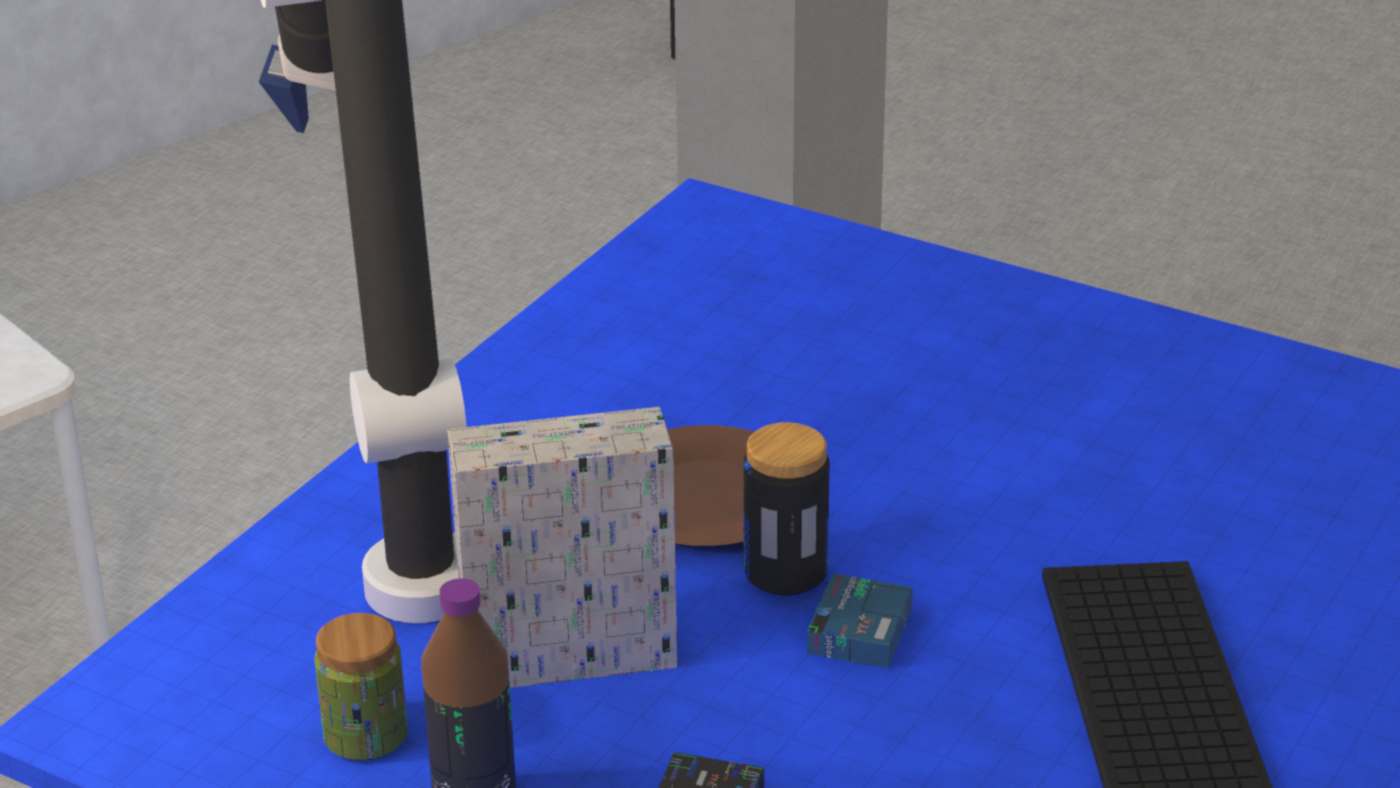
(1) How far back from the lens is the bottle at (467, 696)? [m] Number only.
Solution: 1.97
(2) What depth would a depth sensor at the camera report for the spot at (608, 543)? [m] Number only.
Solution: 2.14
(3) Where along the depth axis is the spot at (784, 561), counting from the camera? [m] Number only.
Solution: 2.28
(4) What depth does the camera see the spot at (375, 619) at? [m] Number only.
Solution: 2.11
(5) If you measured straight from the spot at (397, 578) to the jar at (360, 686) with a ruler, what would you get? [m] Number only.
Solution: 0.21
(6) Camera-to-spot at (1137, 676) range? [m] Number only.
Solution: 2.18
